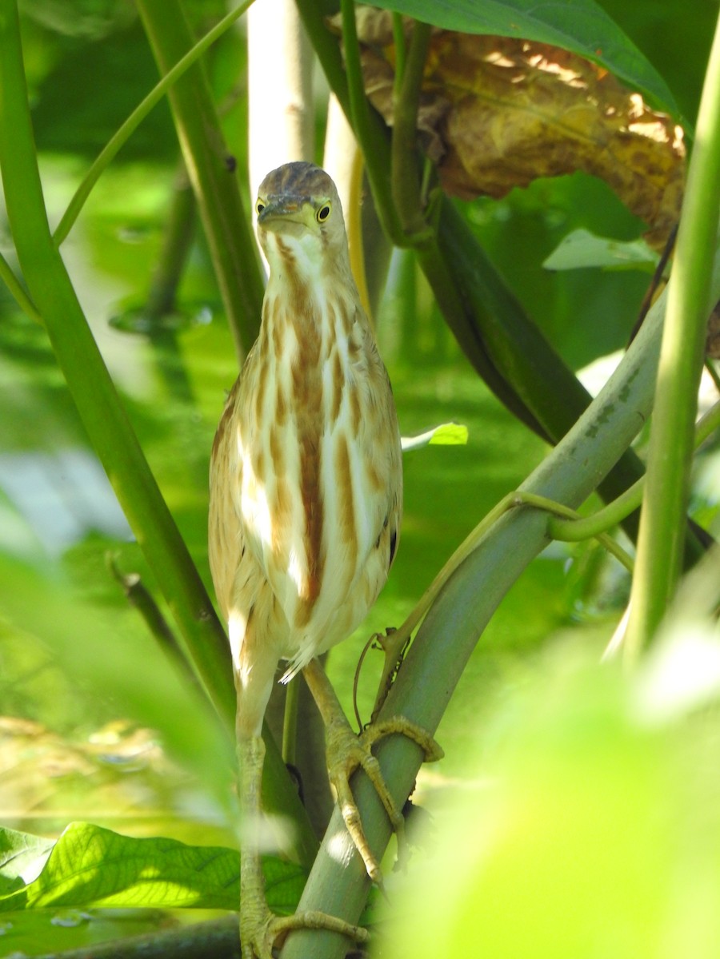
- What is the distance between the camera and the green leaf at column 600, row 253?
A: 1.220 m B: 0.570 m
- B
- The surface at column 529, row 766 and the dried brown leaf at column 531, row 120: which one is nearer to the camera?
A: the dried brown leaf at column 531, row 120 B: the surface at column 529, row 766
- B
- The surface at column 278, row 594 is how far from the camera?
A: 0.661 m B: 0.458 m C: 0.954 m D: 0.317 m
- B
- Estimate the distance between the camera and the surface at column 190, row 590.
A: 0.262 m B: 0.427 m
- B
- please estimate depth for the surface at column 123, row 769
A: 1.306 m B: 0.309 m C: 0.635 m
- C
